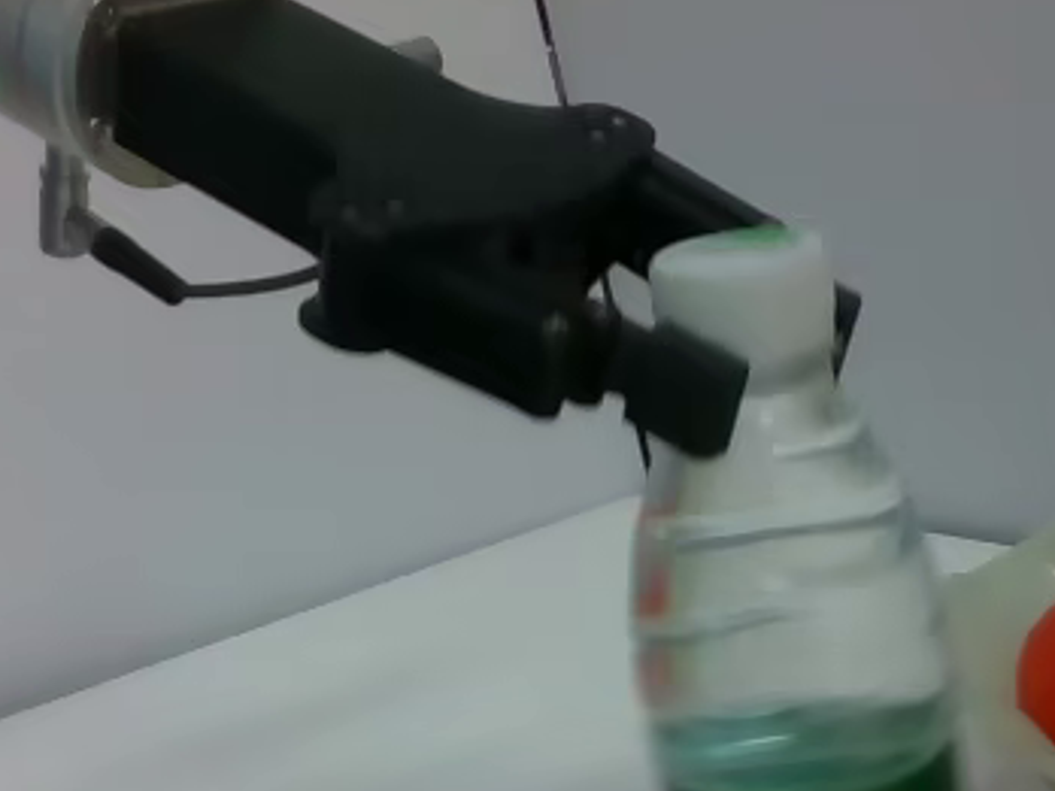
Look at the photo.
> Please work out how wide the white cap at (753, 289) is.
About 31 mm.
